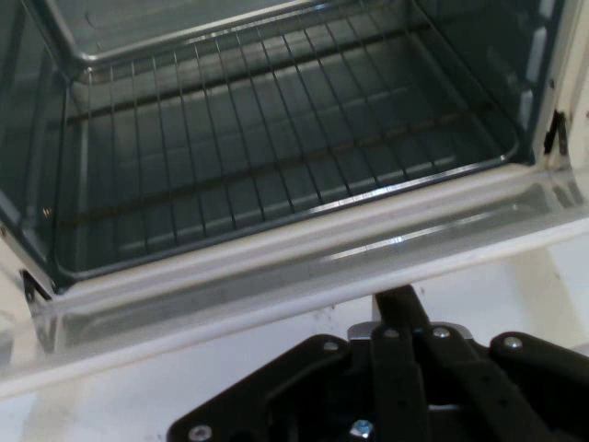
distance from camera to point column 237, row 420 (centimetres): 10.6
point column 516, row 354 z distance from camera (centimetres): 12.9
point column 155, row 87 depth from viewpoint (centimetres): 57.3
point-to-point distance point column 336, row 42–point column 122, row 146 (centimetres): 23.8
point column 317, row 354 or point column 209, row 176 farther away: point column 209, row 176
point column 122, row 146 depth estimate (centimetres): 52.8
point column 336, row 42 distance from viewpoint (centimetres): 57.2
